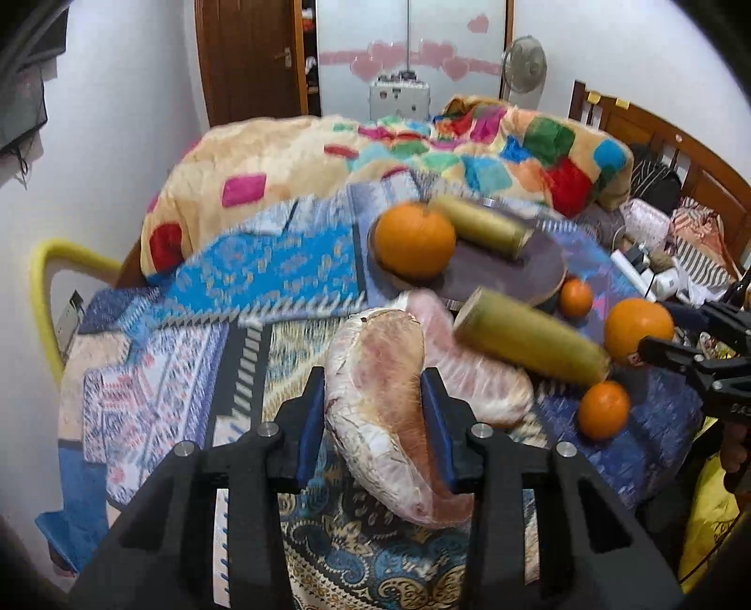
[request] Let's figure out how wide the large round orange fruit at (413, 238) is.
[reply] approximately 6.4cm
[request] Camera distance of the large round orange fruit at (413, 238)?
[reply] approximately 20.8cm
